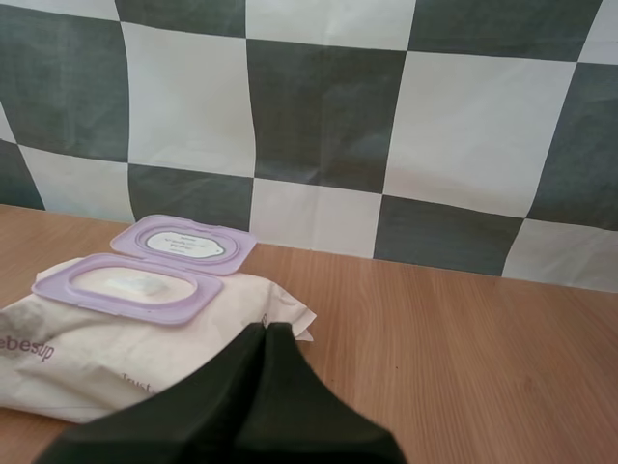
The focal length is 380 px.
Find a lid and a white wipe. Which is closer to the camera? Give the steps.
Lid: at (183, 244), depth ~ 31.8 cm
White wipe: at (75, 364), depth ~ 21.6 cm
Comparison: 21.6 < 31.8
Closer: white wipe
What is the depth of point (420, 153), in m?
0.40
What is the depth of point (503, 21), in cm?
33.2
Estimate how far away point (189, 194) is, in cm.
46.5
